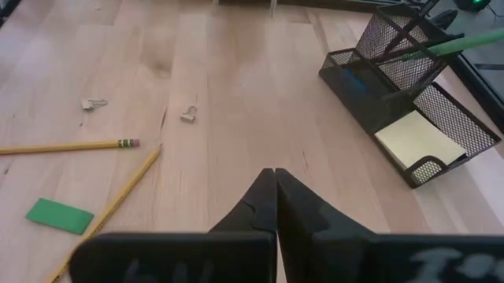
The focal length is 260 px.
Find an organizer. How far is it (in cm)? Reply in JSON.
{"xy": [379, 79], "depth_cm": 36.3}
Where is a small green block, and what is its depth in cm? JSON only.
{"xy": [50, 212], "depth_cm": 22.3}
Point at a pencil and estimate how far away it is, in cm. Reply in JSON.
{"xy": [124, 192], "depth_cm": 24.3}
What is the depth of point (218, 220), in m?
0.246
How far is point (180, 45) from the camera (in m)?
0.379
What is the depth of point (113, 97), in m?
0.309
